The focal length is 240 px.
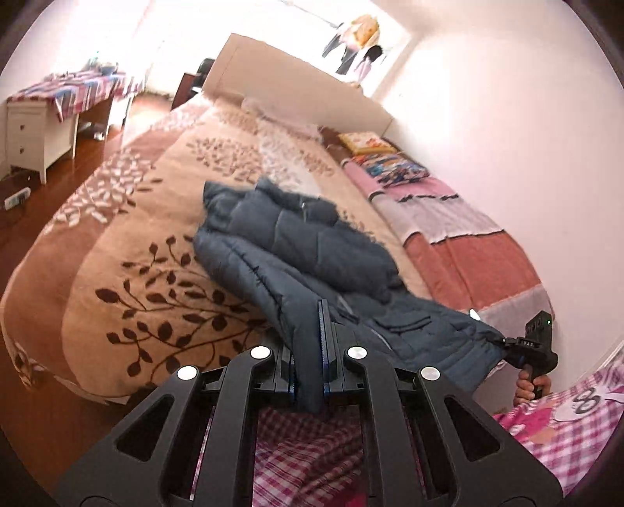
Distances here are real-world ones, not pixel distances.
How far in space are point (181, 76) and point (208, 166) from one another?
10.561 feet

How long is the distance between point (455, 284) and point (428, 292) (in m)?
0.13

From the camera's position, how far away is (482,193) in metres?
1.15

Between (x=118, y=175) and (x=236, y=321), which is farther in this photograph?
(x=118, y=175)

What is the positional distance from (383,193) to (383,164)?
0.34 metres

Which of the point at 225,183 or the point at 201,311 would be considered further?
the point at 225,183

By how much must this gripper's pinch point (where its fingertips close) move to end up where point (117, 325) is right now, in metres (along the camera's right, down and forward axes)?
(-0.239, 0.058, 0.084)

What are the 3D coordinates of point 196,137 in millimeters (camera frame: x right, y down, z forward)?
(-412, -420, 727)

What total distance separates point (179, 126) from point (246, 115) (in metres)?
0.73

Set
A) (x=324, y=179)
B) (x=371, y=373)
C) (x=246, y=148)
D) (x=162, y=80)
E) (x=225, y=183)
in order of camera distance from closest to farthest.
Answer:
(x=371, y=373) < (x=225, y=183) < (x=246, y=148) < (x=324, y=179) < (x=162, y=80)

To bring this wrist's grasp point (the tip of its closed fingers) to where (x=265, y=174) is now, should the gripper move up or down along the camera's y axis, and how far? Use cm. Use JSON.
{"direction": "up", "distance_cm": 29.0}

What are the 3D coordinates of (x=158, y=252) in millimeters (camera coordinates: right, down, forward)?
(-243, 2, 327)

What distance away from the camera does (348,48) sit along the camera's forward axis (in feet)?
7.88

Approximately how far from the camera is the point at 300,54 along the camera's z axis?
2.41 meters

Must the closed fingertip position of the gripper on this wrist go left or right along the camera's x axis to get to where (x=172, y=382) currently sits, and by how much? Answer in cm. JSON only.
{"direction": "left", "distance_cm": 4.4}

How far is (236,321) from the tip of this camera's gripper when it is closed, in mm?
229

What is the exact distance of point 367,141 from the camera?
1.67 m

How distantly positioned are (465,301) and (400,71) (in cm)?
273.7

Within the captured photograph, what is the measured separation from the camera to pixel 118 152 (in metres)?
0.45

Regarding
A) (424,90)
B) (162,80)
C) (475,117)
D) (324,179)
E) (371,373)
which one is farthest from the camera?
(162,80)

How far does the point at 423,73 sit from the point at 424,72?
0.045 ft

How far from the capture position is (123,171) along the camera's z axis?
0.41m

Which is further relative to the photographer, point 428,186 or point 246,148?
point 428,186

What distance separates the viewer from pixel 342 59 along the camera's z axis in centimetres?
254.8

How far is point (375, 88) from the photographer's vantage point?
7.573 ft

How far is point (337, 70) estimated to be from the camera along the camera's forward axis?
2648 mm

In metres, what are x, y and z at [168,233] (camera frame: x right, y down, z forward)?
(-0.250, -0.033, 0.367)
